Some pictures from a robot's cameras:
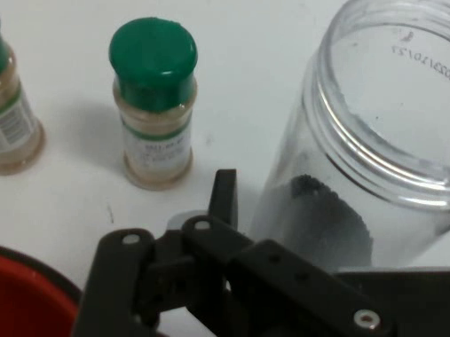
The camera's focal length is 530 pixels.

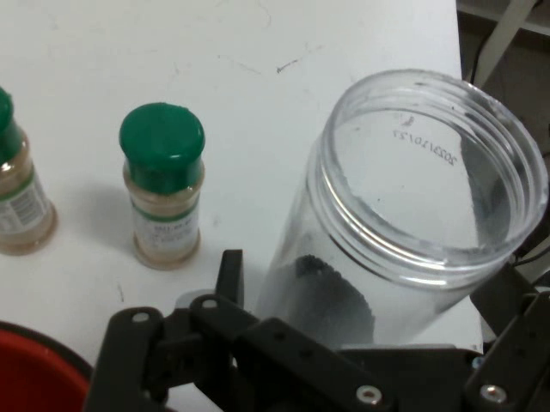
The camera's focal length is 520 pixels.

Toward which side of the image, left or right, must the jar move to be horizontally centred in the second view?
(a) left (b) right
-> (b) right
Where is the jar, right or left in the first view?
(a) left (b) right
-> (a) left
